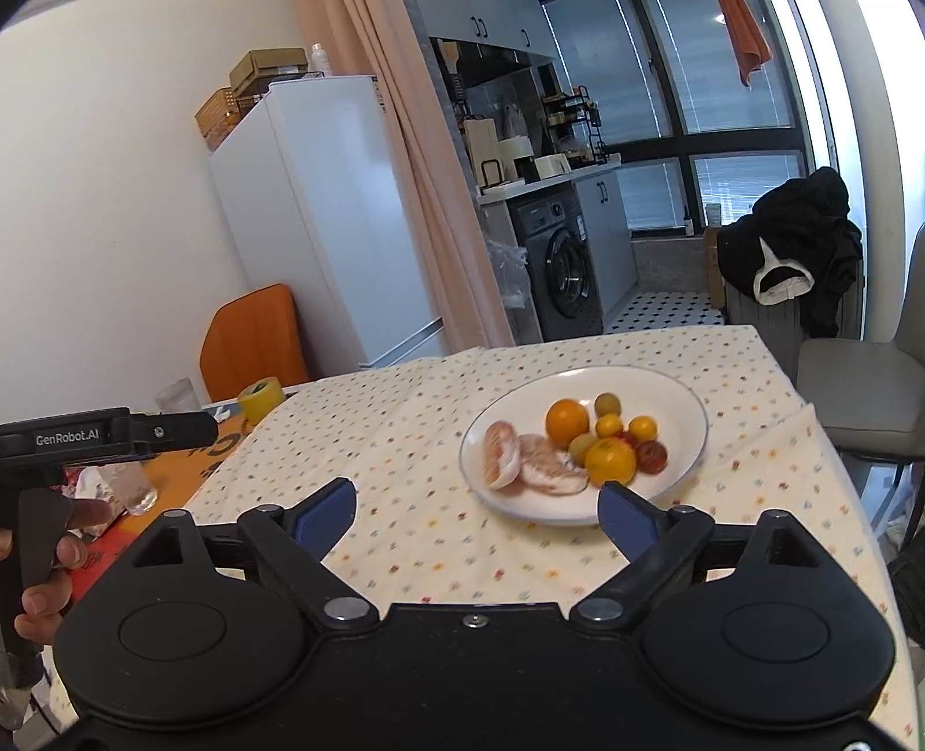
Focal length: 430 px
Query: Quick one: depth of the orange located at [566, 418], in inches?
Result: About 14.0 in
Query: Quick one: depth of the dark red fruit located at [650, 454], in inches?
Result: About 12.1 in
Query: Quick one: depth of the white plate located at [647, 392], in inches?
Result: About 14.9 in
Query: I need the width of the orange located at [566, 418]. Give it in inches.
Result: About 1.5 in
